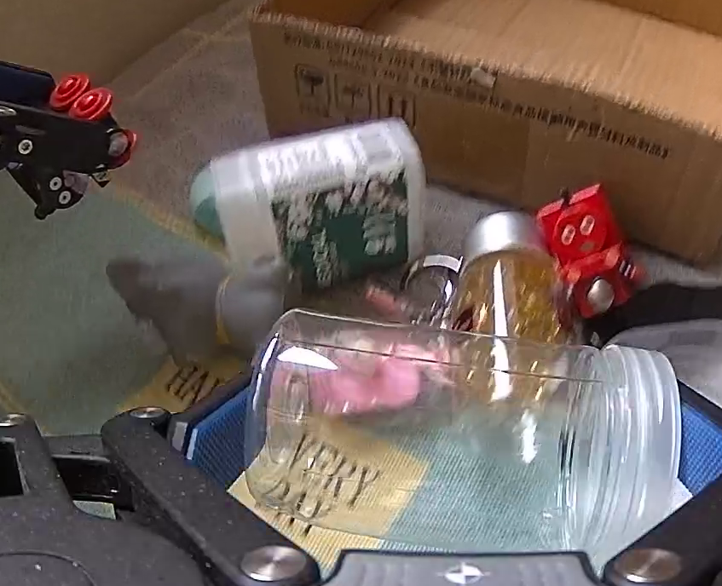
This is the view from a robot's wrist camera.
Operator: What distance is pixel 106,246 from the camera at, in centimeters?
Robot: Its depth is about 31.6 centimeters.
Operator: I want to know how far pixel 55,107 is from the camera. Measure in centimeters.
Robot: It's about 22.2 centimeters away.
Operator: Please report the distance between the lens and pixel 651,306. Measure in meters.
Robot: Somewhere near 0.247 meters.
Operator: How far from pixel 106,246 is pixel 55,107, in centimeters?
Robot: Approximately 10.5 centimeters.
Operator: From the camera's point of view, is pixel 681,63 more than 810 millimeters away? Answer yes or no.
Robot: No.
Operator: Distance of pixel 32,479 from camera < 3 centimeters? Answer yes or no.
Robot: No.
